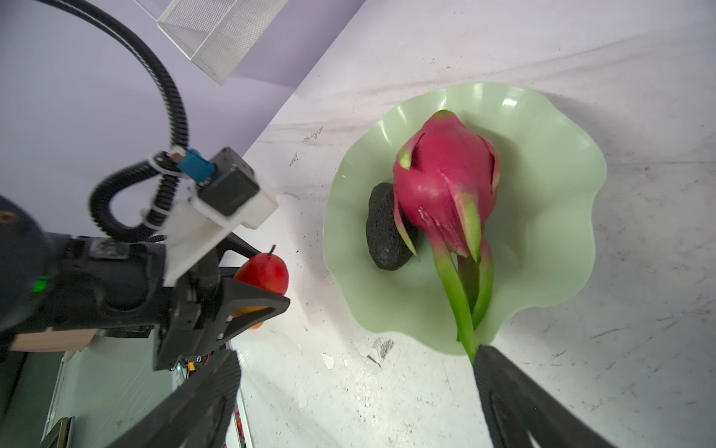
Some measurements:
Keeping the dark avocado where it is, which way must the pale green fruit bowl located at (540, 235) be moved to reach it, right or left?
left
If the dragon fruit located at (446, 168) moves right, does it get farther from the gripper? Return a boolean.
True
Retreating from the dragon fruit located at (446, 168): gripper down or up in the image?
down
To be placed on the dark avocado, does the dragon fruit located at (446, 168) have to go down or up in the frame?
down
